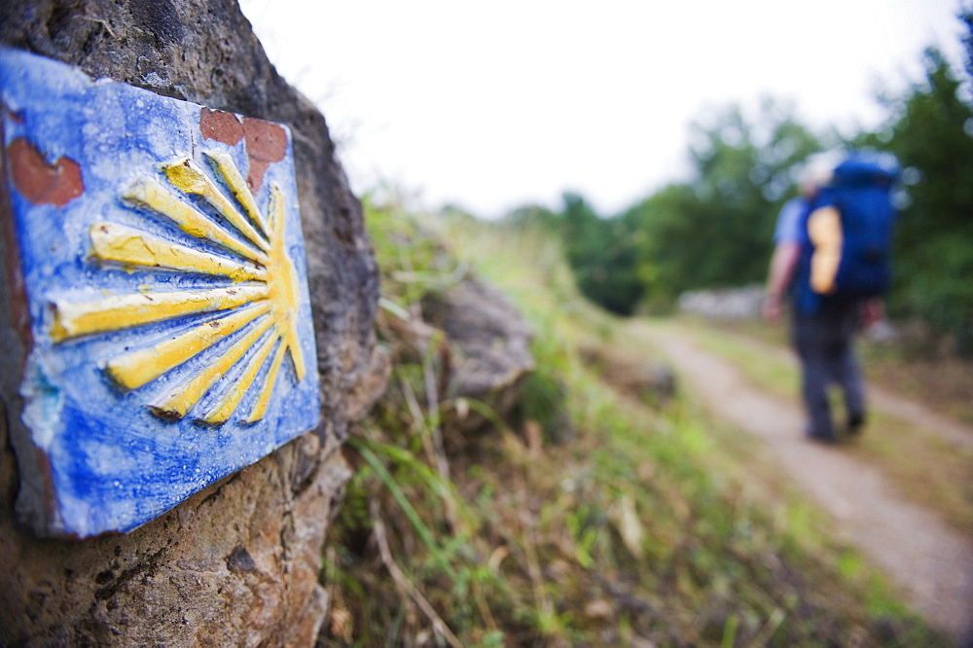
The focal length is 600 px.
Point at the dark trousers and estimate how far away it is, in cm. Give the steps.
Pixel: (829, 362)
Edges: (828, 299), (829, 438)
Apparent span = √((829 − 828)² + (438 − 299)²) = 139 px
Actual span ≈ 86.8 cm
Distance = focal length × actual span ÷ apparent span = 600 × 86.8 ÷ 139 = 374.7 cm
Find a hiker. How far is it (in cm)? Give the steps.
Pixel: (832, 279)
Edges: (822, 441), (842, 162)
Apparent span = √((842 − 822)² + (441 − 162)²) = 280 px
Actual span ≈ 168.0 cm
Distance = focal length × actual span ÷ apparent span = 600 × 168.0 ÷ 280 = 360.0 cm
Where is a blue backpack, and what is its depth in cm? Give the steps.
Pixel: (857, 231)
Edges: (846, 297), (867, 162)
Apparent span = √((867 − 846)² + (297 − 162)²) = 137 px
Actual span ≈ 77.4 cm
Distance = focal length × actual span ÷ apparent span = 600 × 77.4 ÷ 137 = 339.0 cm
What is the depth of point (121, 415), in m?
0.980
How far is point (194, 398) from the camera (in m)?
1.048
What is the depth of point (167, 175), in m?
1.034
